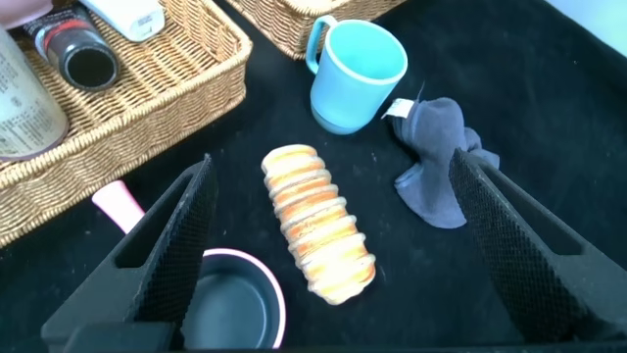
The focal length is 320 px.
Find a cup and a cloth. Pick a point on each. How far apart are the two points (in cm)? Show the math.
Cup: at (347, 99), depth ≈ 30.3 cm
Cloth: at (432, 131), depth ≈ 32.4 cm
Difference in the image plane ≈ 9.4 cm
Depth difference = 32.4 − 30.3 = 2.1 cm
Total distance = √(difference in the image plane² + depth difference²) = √(9.4² + 2.1²) = 9.6 cm
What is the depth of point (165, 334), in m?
0.060
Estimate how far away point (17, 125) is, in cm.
22.8
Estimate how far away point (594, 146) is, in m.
0.442
